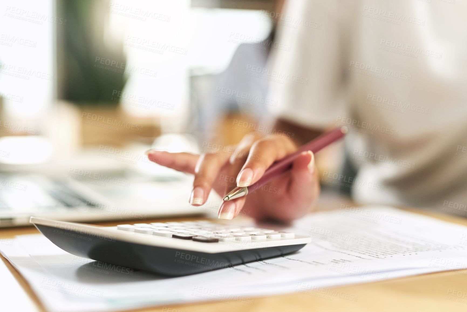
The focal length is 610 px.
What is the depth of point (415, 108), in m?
0.679
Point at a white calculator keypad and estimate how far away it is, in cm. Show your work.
Location: (206, 231)
Endpoints: (116, 227), (295, 237)
Apparent size = √((295 - 116)² + (237 - 227)²) = 179 px
True size ≈ 10.9 cm
Depth = focal length · true size / apparent size = 610 · 10.9 / 179 = 37.1 cm
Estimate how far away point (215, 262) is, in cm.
34.5
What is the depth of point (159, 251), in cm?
32.1
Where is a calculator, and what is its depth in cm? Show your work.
Location: (171, 244)
Endpoints: (29, 221), (302, 247)
Apparent size = √((302 - 29)² + (247 - 221)²) = 274 px
True size ≈ 15.1 cm
Depth = focal length · true size / apparent size = 610 · 15.1 / 274 = 33.6 cm
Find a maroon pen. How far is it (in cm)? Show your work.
Location: (288, 162)
Endpoints: (224, 200), (346, 127)
Apparent size = √((346 - 224)² + (200 - 127)²) = 142 px
True size ≈ 11.0 cm
Depth = focal length · true size / apparent size = 610 · 11.0 / 142 = 47.3 cm
